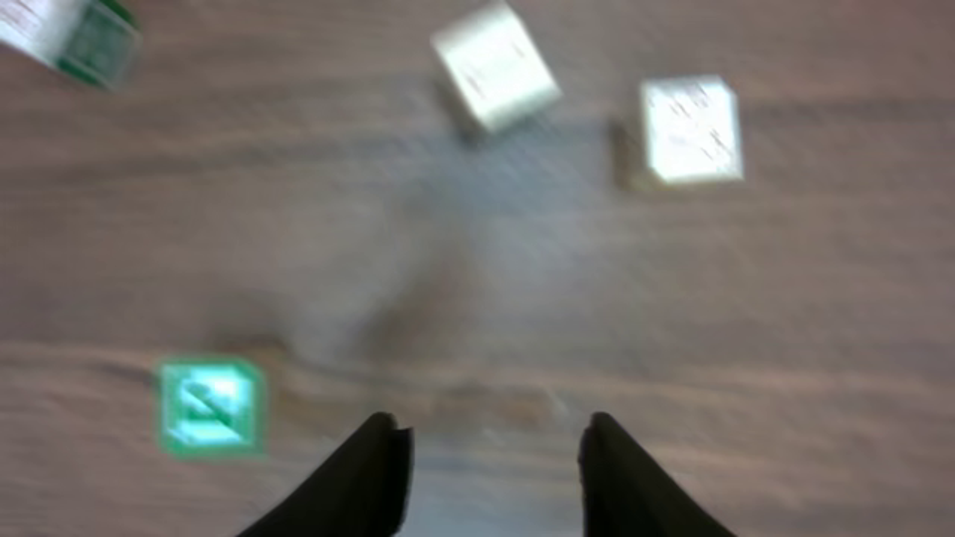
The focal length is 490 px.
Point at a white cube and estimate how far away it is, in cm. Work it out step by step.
Position in the image: (505, 87)
Opposite edges: (455, 89), (535, 46)
Size in the image = sqrt((535 - 455)^2 + (89 - 46)^2) = 91 px
True size ≈ 3.0 cm
Depth = focal length * true size / size in the image = 490 * 3.0 / 91 = 16.2 cm
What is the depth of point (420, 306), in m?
0.188
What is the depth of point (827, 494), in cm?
19.9
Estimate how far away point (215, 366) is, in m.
0.155
